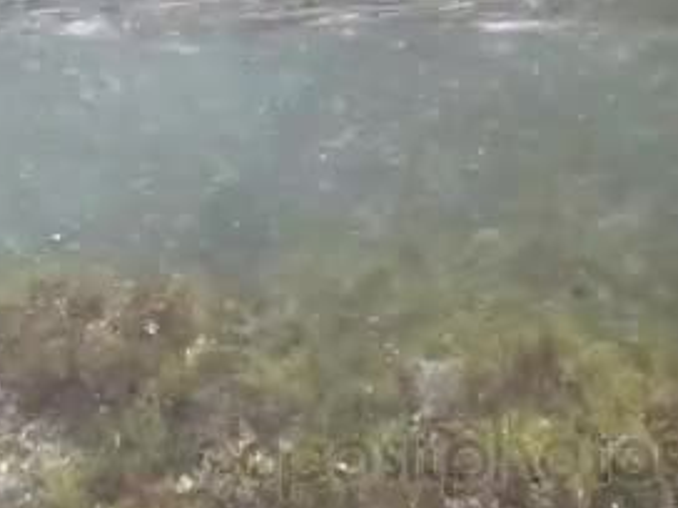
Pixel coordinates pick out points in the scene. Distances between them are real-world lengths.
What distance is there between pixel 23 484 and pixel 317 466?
55.9 inches

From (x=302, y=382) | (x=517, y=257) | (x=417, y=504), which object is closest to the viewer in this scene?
(x=417, y=504)

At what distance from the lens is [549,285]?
7339 millimetres

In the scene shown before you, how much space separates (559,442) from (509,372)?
2.32ft

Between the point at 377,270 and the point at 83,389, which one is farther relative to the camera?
the point at 377,270

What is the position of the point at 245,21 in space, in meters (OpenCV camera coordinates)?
(-0.94, -2.36, 12.79)

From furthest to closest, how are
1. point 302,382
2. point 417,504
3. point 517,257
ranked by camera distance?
point 517,257, point 302,382, point 417,504

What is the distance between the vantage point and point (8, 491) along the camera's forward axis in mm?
5957

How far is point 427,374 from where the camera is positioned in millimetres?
6274

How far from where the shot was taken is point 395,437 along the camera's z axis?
582 centimetres

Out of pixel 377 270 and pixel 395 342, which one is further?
pixel 377 270

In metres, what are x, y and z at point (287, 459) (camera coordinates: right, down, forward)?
(-0.24, 0.96, 5.81)

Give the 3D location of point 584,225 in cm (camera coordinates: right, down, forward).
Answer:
(168, -20, 841)

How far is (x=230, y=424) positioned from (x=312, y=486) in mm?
691

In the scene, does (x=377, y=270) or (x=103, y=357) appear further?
(x=377, y=270)

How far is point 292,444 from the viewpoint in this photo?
592 centimetres

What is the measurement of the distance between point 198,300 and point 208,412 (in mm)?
1264

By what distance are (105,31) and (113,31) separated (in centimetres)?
8

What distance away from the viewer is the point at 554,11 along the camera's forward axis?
11704 millimetres

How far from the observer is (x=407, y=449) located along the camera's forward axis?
5720 millimetres

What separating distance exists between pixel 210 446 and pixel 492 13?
7067 mm

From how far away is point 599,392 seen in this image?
19.1 feet

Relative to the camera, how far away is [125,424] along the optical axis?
6.21m
